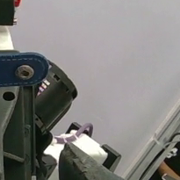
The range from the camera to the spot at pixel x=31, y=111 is 26.7 cm.
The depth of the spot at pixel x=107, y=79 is 80.5 cm.
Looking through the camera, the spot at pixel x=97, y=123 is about 81.6 cm away.
